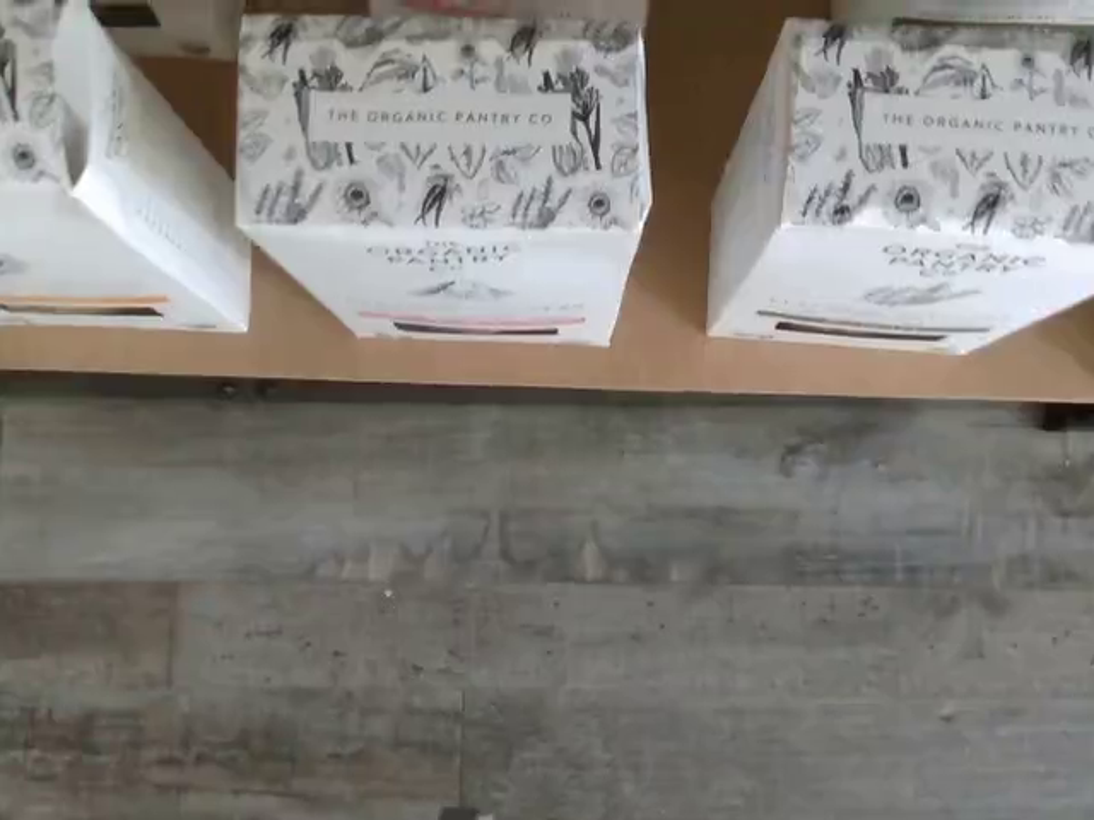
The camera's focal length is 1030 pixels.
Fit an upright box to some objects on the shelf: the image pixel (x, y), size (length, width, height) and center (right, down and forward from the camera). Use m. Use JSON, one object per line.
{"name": "white patterned cardboard box", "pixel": [419, 176], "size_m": [0.117, 0.068, 0.188], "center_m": [-0.030, -0.070, 0.394]}

